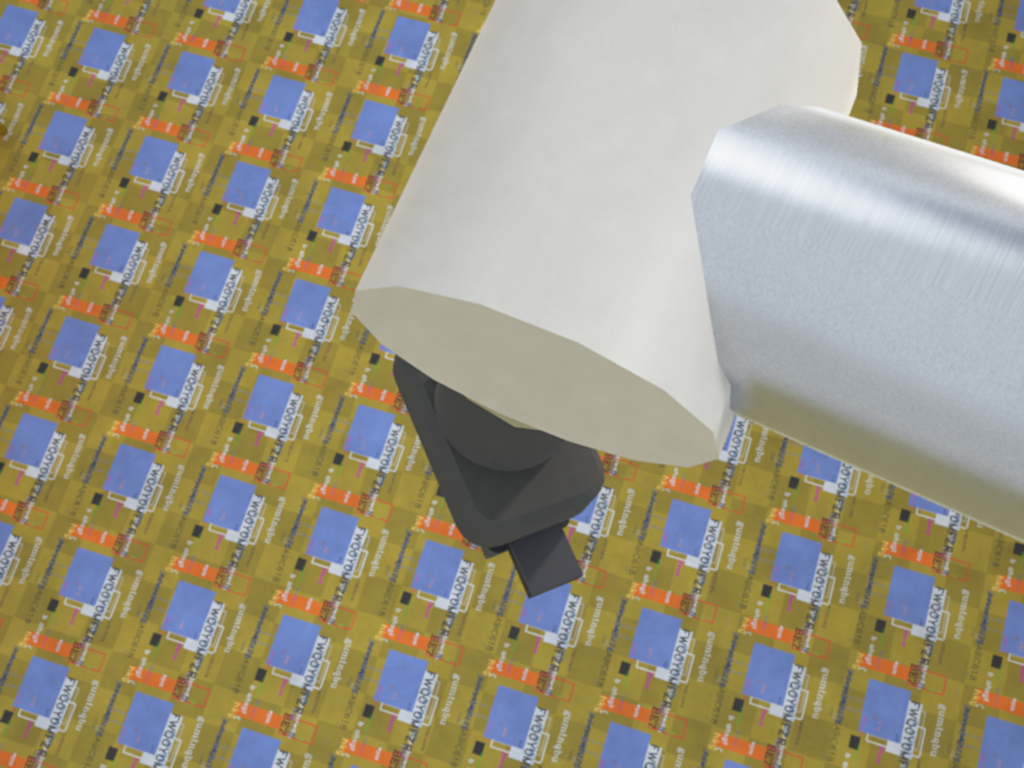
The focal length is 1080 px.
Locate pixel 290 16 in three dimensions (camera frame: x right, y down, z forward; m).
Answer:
(-0.353, -0.586, 1.715)

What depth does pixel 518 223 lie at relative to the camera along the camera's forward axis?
0.737ft

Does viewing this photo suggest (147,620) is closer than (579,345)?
No

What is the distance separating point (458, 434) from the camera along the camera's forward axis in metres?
0.379

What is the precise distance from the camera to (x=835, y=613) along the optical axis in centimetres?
143.9

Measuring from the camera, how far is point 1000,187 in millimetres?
219

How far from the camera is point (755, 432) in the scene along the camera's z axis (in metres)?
1.508

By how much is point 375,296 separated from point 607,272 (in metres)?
0.058

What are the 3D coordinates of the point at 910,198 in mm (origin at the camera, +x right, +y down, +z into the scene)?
(81, -37, 217)

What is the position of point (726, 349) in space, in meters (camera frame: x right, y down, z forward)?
(0.047, -0.007, 0.234)

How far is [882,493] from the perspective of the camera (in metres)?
1.479

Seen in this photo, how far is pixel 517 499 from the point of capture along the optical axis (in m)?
0.390

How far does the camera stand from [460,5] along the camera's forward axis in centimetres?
170.8

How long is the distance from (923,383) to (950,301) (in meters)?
0.017

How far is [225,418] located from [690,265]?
54.74 inches

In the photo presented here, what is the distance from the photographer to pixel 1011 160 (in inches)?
63.06

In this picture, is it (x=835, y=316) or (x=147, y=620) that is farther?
(x=147, y=620)

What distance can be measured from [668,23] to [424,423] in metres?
0.201

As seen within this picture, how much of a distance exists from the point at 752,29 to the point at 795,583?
130.3 cm

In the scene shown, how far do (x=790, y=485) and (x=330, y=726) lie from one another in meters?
0.702
